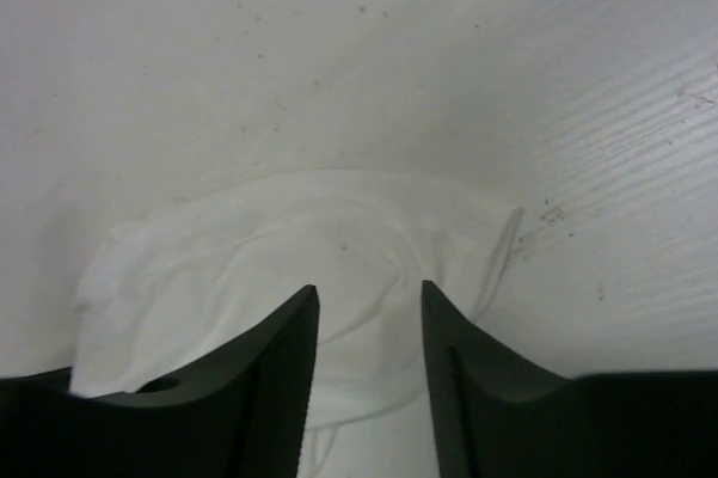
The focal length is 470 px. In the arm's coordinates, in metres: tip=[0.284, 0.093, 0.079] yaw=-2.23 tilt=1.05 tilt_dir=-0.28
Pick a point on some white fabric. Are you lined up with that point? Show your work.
White fabric: pixel (184, 279)
Where the gripper would land, going straight down: (456, 284)
Error right in the picture ≈ -0.188 m
Error up in the picture ≈ 0.001 m
Picture right, in the arm's axes = (cos(yaw), sin(yaw)) = (cos(-2.23), sin(-2.23)) = (-0.612, -0.790)
Picture up, in the arm's axes = (-sin(yaw), cos(yaw)) = (0.790, -0.612)
Move = error right × picture right + error up × picture up = -0.188 × (-0.612, -0.790) + 0.001 × (0.790, -0.612) = (0.116, 0.148) m
Goal = tip + move = (0.284, 0.093) + (0.116, 0.148) = (0.400, 0.241) m
Length of the move = √(0.116² + 0.148²) = 0.188 m
Lined up (within 0.02 m)? 0.188 ≥ 0.02, so no
